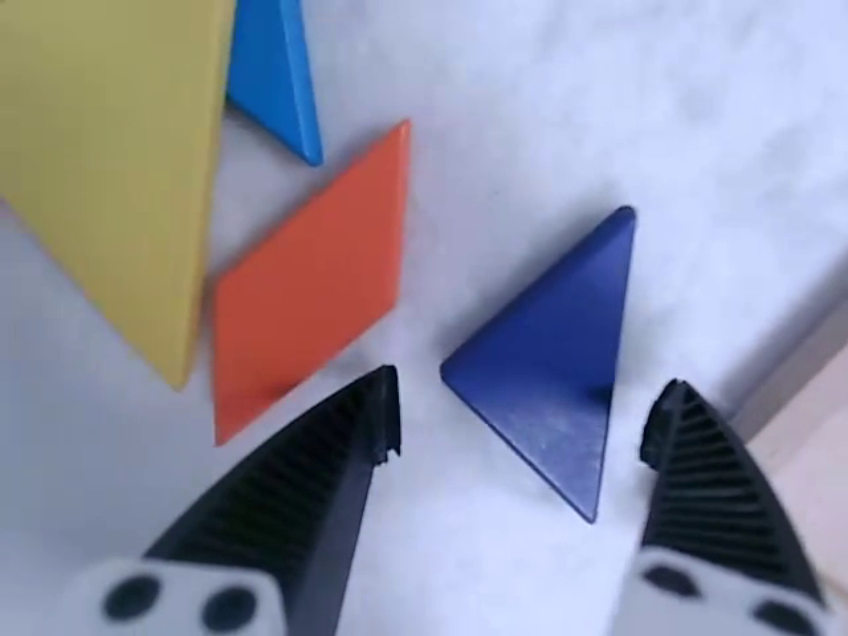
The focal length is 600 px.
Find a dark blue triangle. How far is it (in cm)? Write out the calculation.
Pixel: (557, 365)
Endpoints: (462, 345), (615, 365)
Apparent size = √((615 − 462)² + (365 − 345)²) = 154 px
True size ≈ 3.2 cm
Distance from the camera = focal length × true size / apparent size = 600 × 3.2 / 154 = 12.5 cm
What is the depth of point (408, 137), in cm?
11.4
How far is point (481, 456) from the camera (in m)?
0.135
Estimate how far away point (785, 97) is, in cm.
11.2
